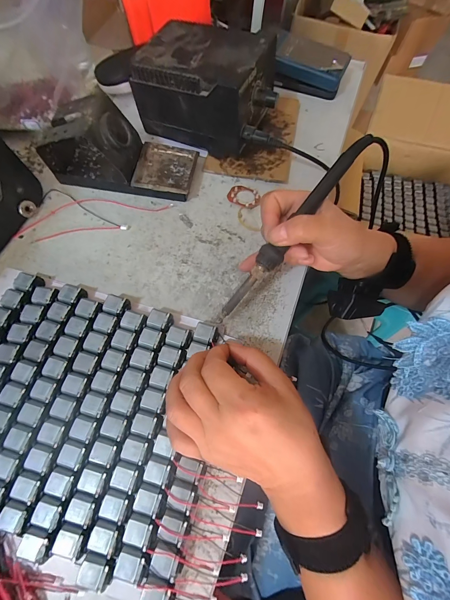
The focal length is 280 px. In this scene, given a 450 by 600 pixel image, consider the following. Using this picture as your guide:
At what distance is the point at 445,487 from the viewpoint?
0.162 meters

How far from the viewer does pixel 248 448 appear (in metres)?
0.186

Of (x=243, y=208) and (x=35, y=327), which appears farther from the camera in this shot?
(x=243, y=208)

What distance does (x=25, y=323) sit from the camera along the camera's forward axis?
263 millimetres

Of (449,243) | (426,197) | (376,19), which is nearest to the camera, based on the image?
(449,243)

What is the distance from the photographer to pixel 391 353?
391 millimetres

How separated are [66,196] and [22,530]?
1.068 ft

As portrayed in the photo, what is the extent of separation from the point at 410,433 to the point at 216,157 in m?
0.355

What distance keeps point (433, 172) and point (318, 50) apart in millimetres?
406

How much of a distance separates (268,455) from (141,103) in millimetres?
404

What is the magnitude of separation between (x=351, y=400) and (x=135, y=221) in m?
0.343

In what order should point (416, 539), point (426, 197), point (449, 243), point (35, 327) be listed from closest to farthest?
point (416, 539) → point (35, 327) → point (449, 243) → point (426, 197)

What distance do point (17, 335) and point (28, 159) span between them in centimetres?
24.4

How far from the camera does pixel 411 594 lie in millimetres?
152

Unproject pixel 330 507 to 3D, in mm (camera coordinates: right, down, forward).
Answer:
(71, 141, 188)

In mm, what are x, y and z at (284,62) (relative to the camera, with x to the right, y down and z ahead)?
(87, -344, 402)

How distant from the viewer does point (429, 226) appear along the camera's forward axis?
23.65 inches

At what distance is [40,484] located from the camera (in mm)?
215

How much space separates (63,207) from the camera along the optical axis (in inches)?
13.01

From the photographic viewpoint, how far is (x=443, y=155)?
23.43 inches

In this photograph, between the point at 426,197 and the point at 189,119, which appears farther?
the point at 426,197

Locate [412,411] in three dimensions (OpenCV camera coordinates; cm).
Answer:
(13.1, 7.8, 19.4)

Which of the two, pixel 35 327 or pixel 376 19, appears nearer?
pixel 35 327
